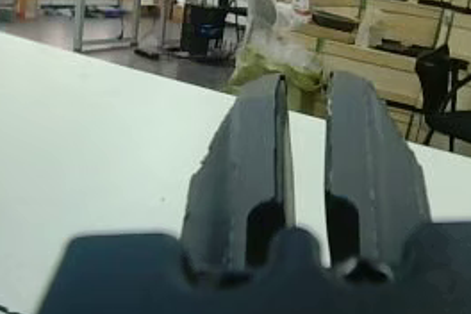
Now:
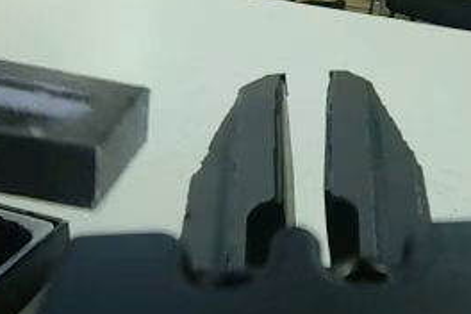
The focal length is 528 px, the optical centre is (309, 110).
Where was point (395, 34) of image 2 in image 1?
[441, 170]
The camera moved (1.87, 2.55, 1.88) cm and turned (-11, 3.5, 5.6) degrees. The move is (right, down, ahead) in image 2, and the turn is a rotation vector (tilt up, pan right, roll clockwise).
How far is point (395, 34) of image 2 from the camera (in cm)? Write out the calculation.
Same point in image 1: (441, 170)
Lens distortion: small
Corrected for the turn = (441, 170) rotated by (11, -3.5, -5.6) degrees = (407, 57)
Parallax in y = 57 - 34 = 23 px
Pixels from centre = 57 - 110 = -53 px
Depth = (focal length * move down - pixels from centre * move ahead) / parallax = (528 * 2.55 - (-53) * 1.88) / 23 = (1346.4 - (-99.64)) / 23 = 1446.04 / 23 = 62.9 cm
